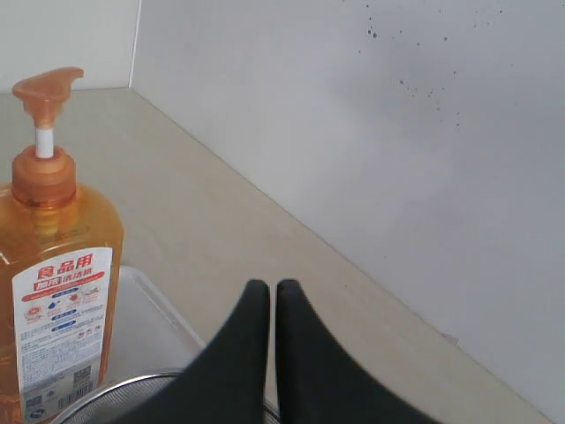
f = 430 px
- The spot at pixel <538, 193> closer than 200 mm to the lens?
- no
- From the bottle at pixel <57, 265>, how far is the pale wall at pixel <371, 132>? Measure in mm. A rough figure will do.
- around 439 mm
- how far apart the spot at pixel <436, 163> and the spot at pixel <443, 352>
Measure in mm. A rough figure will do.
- around 250 mm
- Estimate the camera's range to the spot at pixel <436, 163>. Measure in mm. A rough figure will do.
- around 551 mm
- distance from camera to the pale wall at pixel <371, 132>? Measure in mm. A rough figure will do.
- around 605 mm
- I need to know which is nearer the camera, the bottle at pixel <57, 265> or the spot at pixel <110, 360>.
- the bottle at pixel <57, 265>
